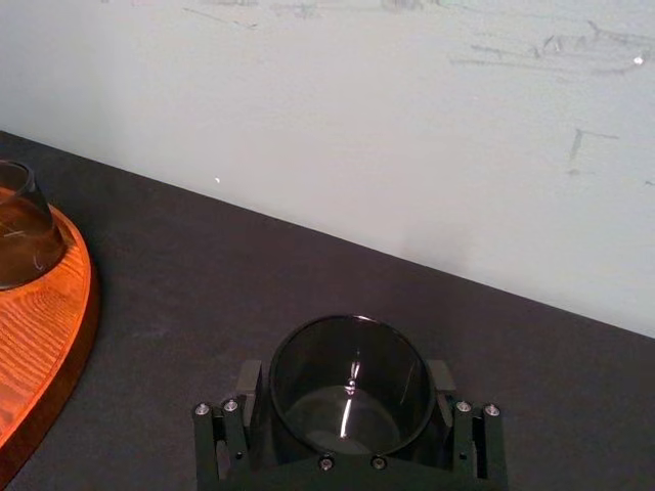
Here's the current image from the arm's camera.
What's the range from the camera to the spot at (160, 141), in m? 0.369 m
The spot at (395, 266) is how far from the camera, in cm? 32.0 cm
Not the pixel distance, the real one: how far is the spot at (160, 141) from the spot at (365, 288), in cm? 23.4 cm
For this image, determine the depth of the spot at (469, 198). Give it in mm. 283 mm
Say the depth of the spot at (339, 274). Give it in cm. 30.7 cm
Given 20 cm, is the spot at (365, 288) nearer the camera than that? no
